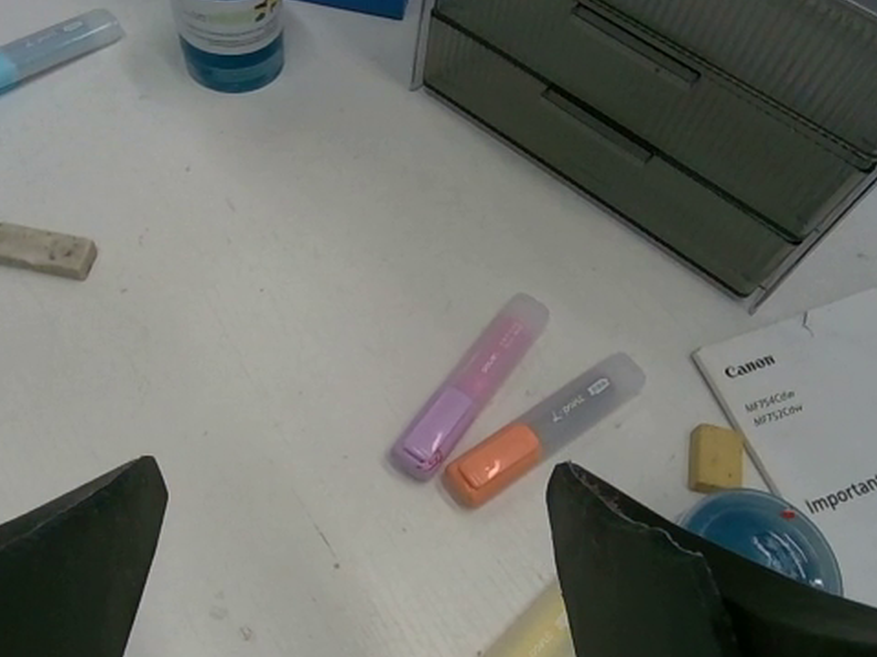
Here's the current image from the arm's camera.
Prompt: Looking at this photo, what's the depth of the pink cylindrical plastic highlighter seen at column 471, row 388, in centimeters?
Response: Around 35.2 cm.

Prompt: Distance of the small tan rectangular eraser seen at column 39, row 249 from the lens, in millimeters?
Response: Around 373 mm.

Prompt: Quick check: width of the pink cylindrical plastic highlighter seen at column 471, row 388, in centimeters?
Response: Around 2.3 cm.

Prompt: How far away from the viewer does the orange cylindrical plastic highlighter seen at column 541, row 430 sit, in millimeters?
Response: Around 348 mm.

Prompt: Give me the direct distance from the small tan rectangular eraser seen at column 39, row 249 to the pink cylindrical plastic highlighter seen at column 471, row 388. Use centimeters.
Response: Around 23.6 cm.

